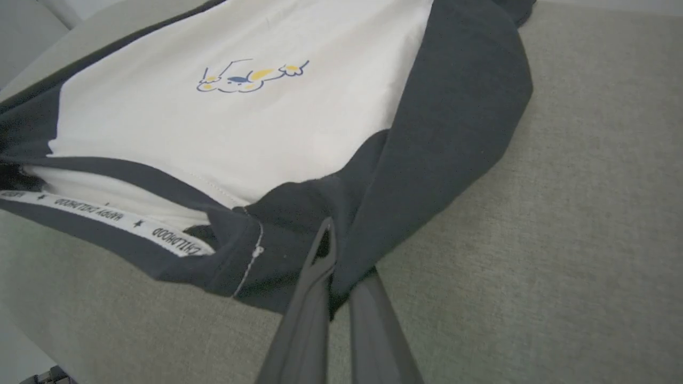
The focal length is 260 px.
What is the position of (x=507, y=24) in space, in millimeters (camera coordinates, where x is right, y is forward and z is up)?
(142, 219, 162)

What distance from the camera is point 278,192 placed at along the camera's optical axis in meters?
0.161

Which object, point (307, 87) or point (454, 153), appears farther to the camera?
point (307, 87)

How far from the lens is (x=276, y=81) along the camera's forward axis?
248mm

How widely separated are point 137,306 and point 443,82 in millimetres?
265

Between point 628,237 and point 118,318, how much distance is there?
1.040 ft

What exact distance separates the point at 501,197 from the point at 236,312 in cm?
17.7

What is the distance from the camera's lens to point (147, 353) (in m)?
0.158

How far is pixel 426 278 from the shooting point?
14.6cm

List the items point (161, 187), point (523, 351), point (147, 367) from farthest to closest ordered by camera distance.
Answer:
point (161, 187), point (147, 367), point (523, 351)

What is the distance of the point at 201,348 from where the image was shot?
154 millimetres

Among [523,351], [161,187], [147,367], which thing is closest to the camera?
[523,351]

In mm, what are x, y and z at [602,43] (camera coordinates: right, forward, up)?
(234, 221, 152)

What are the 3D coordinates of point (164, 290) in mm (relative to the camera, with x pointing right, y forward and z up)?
(-121, 176, -53)

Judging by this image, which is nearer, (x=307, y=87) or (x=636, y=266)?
(x=636, y=266)

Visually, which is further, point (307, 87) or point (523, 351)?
point (307, 87)

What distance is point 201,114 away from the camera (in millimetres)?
244

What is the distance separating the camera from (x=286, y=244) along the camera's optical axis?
148 mm

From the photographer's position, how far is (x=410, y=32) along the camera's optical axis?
0.776ft

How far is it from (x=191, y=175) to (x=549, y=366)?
25.3cm

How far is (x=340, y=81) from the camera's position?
229 millimetres

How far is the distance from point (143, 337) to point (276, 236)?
0.367ft
